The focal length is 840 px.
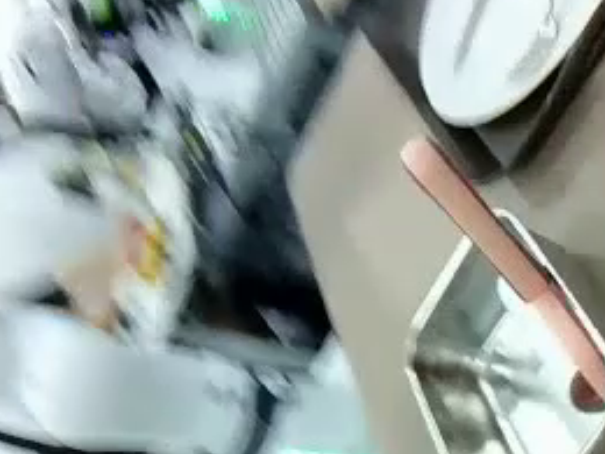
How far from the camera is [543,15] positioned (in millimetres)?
590

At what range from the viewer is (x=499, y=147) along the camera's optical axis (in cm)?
60.4

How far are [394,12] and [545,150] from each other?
1.181 feet

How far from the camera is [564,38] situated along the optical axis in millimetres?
538

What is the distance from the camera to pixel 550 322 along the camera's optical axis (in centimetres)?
40.8

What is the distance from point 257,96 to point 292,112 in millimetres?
102

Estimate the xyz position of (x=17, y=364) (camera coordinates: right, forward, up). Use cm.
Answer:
(-30.1, 84.3, -13.4)

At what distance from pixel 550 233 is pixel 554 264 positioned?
9.2cm

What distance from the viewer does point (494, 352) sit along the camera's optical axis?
0.533 m

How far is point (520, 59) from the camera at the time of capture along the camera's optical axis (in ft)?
1.952

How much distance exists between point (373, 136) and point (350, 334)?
20.5cm

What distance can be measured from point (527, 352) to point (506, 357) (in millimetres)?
20

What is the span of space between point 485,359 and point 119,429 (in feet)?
1.534

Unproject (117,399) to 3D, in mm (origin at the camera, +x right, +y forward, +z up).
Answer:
(-194, 846, -172)

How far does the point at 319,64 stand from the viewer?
1805mm

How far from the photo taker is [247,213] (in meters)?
1.959

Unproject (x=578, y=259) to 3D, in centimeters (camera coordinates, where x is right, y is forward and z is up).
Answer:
(16.7, 49.3, -1.7)

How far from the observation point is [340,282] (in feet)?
2.624
